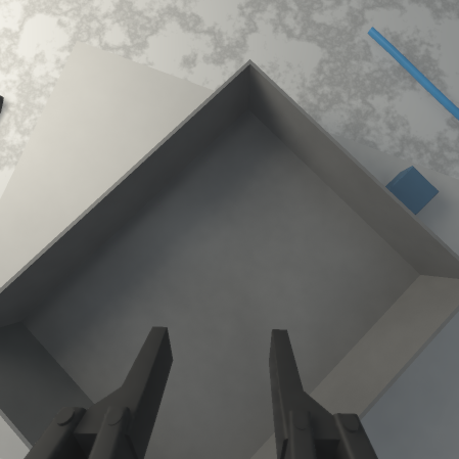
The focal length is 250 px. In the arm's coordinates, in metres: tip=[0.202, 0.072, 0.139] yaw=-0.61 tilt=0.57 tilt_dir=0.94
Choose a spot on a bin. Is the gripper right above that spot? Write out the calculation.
Bin: at (220, 282)
Spot straight below the gripper: (231, 298)
Error right in the image: about -0.010 m
Error up in the image: about 0.015 m
Image right, in the arm's axes = (cos(yaw), sin(yaw)) = (cos(-0.61), sin(-0.61)) = (0.820, -0.573)
Image up, in the arm's axes = (-sin(yaw), cos(yaw)) = (0.573, 0.820)
Move = error right * image right + error up * image up = -0.010 * (0.820, -0.573) + 0.015 * (0.573, 0.820) = (0.000, 0.018) m
Goal = tip + move = (0.202, 0.072) + (0.000, 0.018) = (0.202, 0.090) m
Distance to move = sqrt(0.000^2 + 0.018^2) = 0.018 m
Lined up (within 0.02 m)? 0.018 < 0.02, so yes
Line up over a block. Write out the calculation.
Block: at (412, 189)
Spot straight below the gripper: (231, 298)
Error right in the image: about 0.169 m
Error up in the image: about 0.106 m
Image right, in the arm's axes = (cos(yaw), sin(yaw)) = (cos(-0.61), sin(-0.61)) = (0.820, -0.573)
Image up, in the arm's axes = (-sin(yaw), cos(yaw)) = (0.573, 0.820)
Move = error right * image right + error up * image up = 0.169 * (0.820, -0.573) + 0.106 * (0.573, 0.820) = (0.199, -0.010) m
Goal = tip + move = (0.202, 0.072) + (0.199, -0.010) = (0.401, 0.062) m
Distance to move = sqrt(0.199^2 + (-0.010)^2) = 0.199 m
Already lined up (within 0.02 m)? 0.199 >= 0.02, so no
